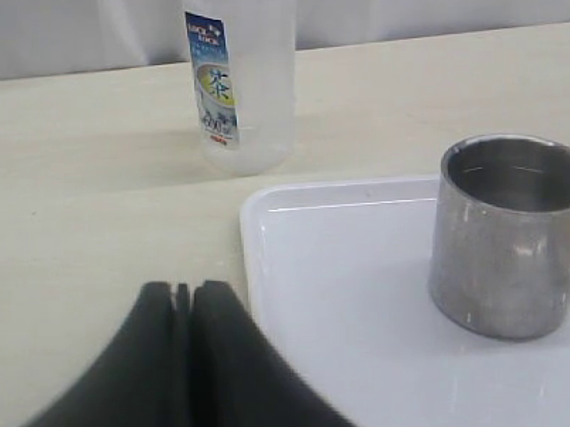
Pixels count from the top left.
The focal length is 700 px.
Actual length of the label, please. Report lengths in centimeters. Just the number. 9.3
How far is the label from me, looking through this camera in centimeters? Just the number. 47.5
